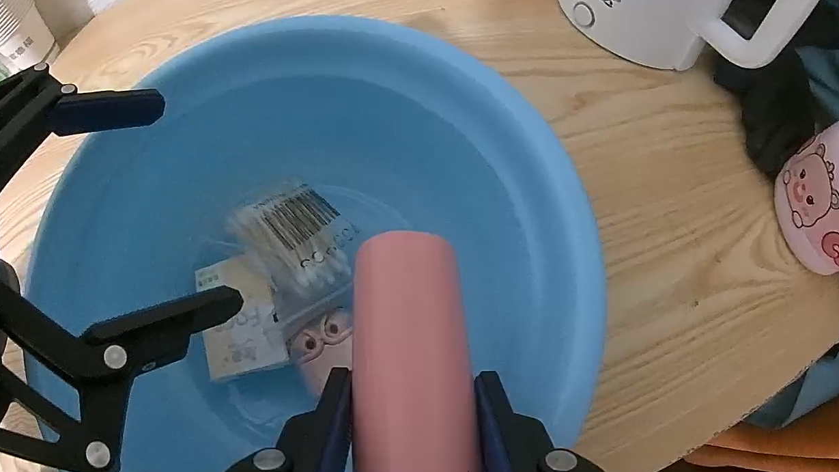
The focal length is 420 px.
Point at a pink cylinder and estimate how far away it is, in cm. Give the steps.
Location: (412, 376)
Edges: (352, 377), (472, 373)
Size in pixels = √((472 − 352)² + (377 − 373)²) = 120 px
Real size ≈ 3.1 cm
Distance from the camera = focal length × real size / size in pixels = 420 × 3.1 / 120 = 10.8 cm
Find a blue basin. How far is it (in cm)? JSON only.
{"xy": [515, 158], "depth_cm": 15.5}
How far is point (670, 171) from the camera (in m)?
0.266
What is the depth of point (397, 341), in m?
0.104
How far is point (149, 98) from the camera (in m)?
0.144
